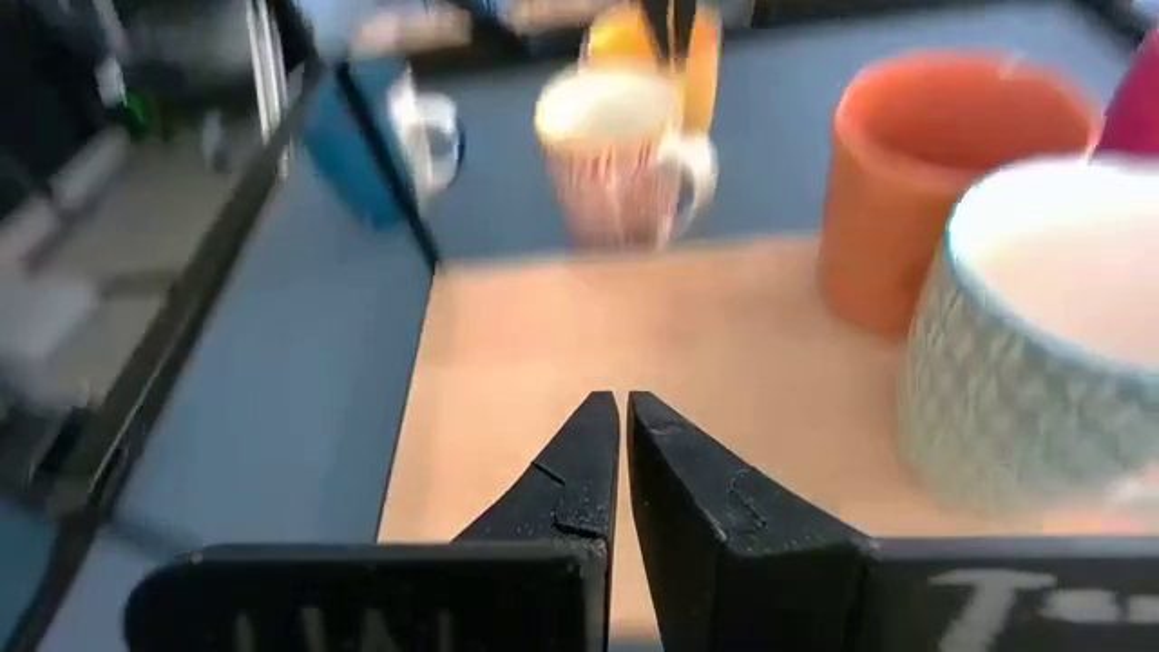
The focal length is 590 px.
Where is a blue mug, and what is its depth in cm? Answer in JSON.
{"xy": [411, 116], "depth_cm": 39.2}
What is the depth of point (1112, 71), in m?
0.43
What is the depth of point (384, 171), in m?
0.29
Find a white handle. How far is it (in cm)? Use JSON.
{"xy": [685, 153], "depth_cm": 30.5}
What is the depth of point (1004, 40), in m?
0.48
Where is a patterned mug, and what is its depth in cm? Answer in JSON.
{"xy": [1027, 433], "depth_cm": 16.1}
